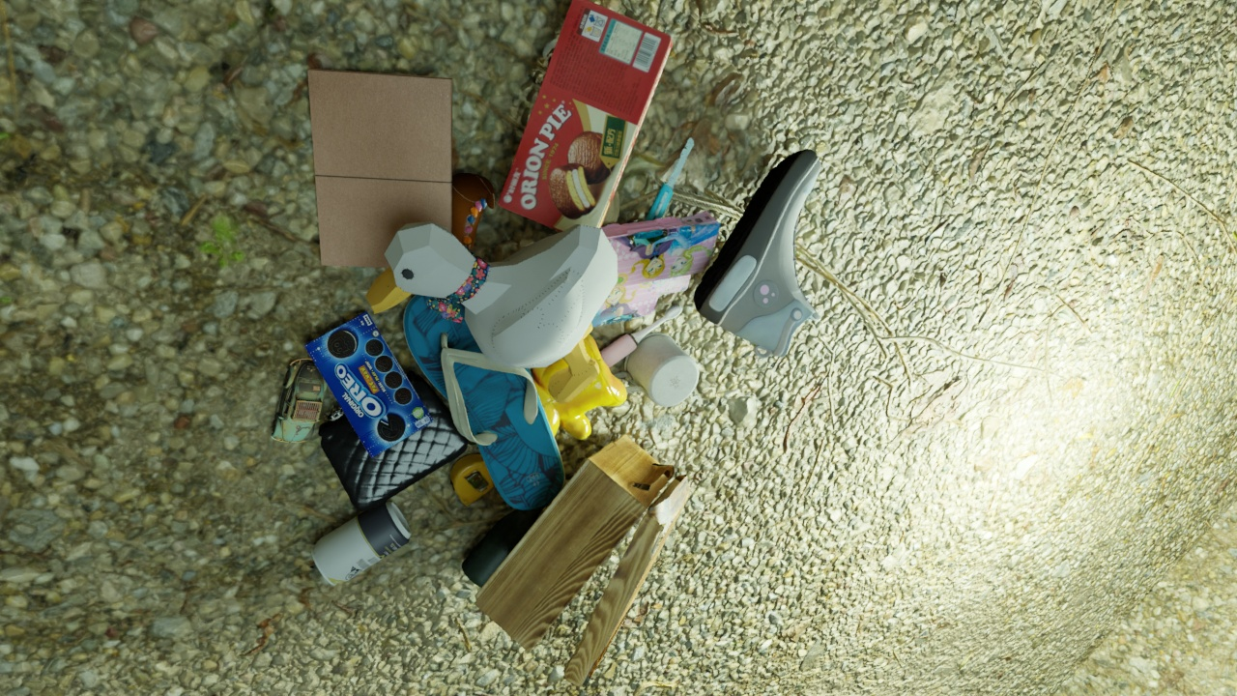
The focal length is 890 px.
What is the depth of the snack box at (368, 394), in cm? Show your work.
Edge pixels: (335, 327), (403, 440)
Physical size ≈ 15.1 cm
Size in the image = sqrt((403 - 335)^2 + (440 - 327)^2) = 132 px
Depth = focal length * physical size / size in the image = 890 * 15.1 / 132 = 101.8 cm
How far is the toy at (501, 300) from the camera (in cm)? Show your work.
Edge pixels: (393, 280), (617, 281)
Physical size ≈ 24.2 cm
Size in the image = sqrt((617 - 393)^2 + (281 - 280)^2) = 224 px
Depth = focal length * physical size / size in the image = 890 * 24.2 / 224 = 96.2 cm
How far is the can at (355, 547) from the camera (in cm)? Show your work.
Edge pixels: (317, 569), (404, 516)
Physical size ≈ 13.1 cm
Size in the image = sqrt((404 - 317)^2 + (569 - 516)^2) = 102 px
Depth = focal length * physical size / size in the image = 890 * 13.1 / 102 = 114.3 cm
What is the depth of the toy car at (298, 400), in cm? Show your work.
Edge pixels: (308, 358), (285, 442)
Physical size ≈ 10.0 cm
Size in the image = sqrt((308 - 285)^2 + (442 - 358)^2) = 87 px
Depth = focal length * physical size / size in the image = 890 * 10.0 / 87 = 102.3 cm
